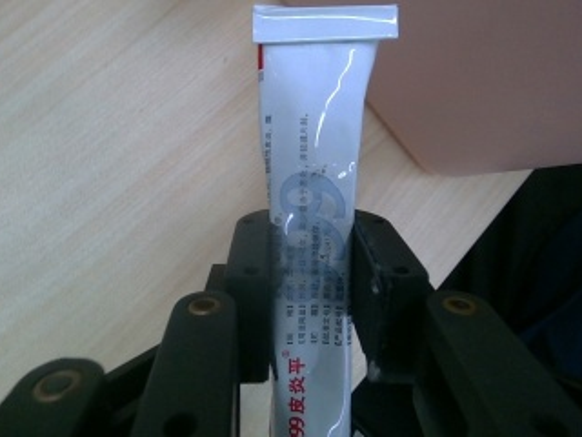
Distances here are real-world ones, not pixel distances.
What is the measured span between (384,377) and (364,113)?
0.506 ft

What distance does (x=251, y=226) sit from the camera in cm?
9.3

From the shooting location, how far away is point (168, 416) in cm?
4.7

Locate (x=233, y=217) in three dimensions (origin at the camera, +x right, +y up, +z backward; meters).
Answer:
(-0.027, 0.000, -0.182)

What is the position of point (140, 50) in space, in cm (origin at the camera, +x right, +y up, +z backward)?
(-6.5, 7.3, -16.6)

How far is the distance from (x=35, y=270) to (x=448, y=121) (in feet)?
0.593

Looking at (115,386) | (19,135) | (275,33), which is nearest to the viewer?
(115,386)

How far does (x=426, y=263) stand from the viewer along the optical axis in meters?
0.219

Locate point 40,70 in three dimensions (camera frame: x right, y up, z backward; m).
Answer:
(-0.101, 0.060, -0.153)

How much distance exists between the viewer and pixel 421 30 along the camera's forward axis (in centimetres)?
14.3

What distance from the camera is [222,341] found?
0.060 meters

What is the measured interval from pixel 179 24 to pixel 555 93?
0.147 meters

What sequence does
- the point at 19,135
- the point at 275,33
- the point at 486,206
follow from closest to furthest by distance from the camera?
the point at 275,33, the point at 19,135, the point at 486,206

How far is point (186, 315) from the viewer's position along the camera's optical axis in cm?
6.5

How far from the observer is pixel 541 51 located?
11.7cm

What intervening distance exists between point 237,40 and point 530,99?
4.80 inches

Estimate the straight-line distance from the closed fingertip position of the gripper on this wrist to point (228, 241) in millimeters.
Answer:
75

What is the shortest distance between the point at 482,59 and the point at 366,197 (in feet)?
0.287

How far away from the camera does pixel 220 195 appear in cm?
18.0

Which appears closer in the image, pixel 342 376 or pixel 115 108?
pixel 342 376

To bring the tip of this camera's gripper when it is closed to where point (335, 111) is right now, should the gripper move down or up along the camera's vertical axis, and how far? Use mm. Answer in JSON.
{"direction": "up", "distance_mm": 31}

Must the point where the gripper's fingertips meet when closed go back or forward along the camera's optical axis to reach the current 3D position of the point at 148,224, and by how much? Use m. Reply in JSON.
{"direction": "forward", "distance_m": 0.055}

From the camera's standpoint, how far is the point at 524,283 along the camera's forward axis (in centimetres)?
33.0

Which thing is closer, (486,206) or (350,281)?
(350,281)

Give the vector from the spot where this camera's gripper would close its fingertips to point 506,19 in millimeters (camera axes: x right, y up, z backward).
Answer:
(58, 66, -3)

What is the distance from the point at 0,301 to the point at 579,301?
0.364 meters
